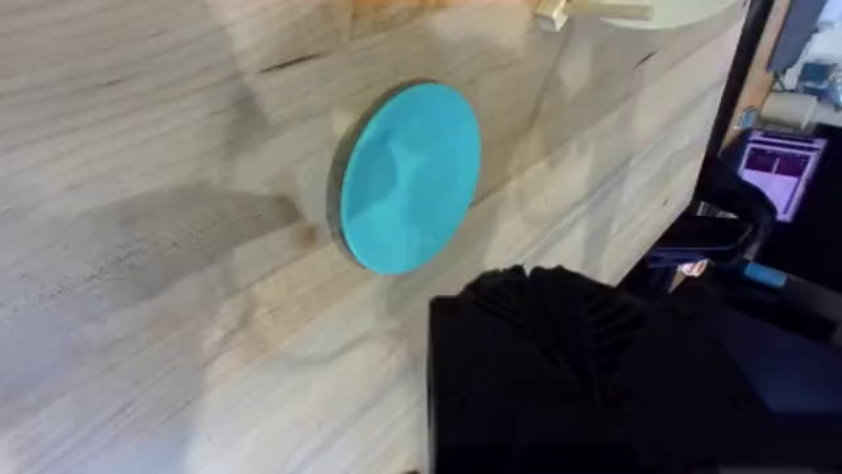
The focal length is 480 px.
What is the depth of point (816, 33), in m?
1.835
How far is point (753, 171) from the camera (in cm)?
187.8
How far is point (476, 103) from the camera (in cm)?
30.6
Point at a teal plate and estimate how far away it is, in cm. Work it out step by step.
Location: (413, 163)
Opposite edges: (381, 273), (439, 85)
Span in pixels = sqrt((439 - 381)**2 + (273 - 85)**2) = 197 px
Actual span ~ 11.4 cm
Depth = focal length * actual span / span in pixels = 480 * 11.4 / 197 = 27.8 cm
